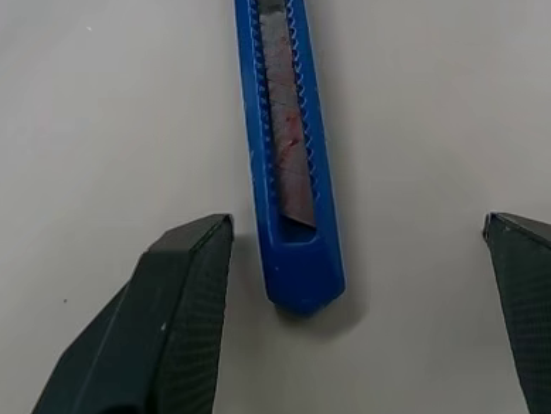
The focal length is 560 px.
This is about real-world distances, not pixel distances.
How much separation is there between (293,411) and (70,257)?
52 mm

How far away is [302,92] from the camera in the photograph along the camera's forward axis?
111 millimetres

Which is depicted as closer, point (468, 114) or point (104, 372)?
point (104, 372)

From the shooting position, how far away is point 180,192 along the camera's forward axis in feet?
0.370

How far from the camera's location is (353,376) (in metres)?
0.100

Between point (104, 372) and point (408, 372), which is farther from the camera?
point (408, 372)

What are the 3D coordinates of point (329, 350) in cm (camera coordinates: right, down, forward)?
(1.0, 2.6, 10.3)

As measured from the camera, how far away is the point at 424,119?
11.1cm

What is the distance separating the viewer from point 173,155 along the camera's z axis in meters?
0.116

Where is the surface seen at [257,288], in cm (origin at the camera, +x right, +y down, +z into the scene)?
(-0.3, 1.6, 10.9)

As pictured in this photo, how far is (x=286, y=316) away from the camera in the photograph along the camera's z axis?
0.106 m

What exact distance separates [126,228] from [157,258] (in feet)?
0.116

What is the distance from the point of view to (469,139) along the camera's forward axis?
108 millimetres

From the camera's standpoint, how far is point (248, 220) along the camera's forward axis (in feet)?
0.365

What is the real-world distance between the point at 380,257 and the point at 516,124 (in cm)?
3.8

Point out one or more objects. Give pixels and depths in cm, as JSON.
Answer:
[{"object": "blue cutter", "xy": [278, 87], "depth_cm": 11.2}]

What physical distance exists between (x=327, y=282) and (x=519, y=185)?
0.042 m
